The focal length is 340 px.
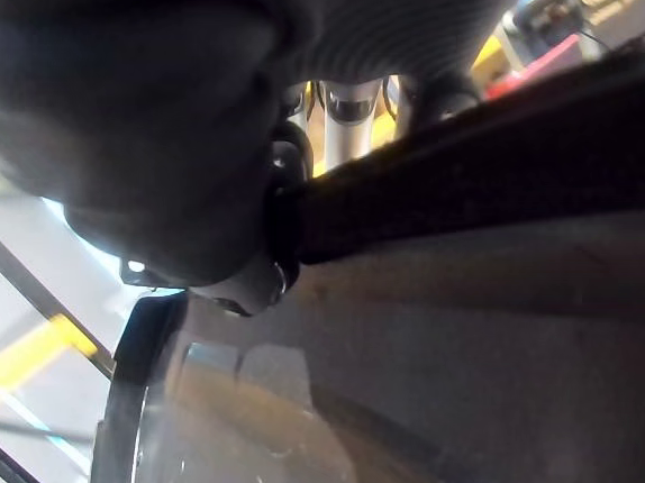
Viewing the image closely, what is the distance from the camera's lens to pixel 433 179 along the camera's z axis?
7.2 centimetres

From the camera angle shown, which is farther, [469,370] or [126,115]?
[469,370]

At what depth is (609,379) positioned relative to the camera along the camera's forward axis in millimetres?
55

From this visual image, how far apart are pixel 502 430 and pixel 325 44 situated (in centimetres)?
8.4

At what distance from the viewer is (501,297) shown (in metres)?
0.07

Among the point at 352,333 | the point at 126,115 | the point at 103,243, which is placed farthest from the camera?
the point at 352,333

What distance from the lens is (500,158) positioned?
0.06 m

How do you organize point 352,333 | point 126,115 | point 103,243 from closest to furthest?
point 126,115
point 103,243
point 352,333

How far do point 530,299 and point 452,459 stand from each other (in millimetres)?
43

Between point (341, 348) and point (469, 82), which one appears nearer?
point (469, 82)

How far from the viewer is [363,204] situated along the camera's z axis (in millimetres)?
81

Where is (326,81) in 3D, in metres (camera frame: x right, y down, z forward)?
(0.001, -0.036, 0.078)

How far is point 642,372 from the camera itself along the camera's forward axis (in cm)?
5.2

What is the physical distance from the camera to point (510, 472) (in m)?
0.07

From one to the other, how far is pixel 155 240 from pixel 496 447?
82 millimetres

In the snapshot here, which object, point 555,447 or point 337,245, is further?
point 337,245

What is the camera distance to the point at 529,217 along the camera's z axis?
63mm

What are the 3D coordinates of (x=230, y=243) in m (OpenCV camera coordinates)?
(-0.020, 0.000, 0.073)

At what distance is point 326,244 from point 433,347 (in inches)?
1.43

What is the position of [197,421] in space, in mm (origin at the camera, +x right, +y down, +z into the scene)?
(-53, 76, 142)

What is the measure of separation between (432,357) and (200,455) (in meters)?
0.11

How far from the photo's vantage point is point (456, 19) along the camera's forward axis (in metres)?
0.06

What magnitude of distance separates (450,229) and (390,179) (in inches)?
0.68
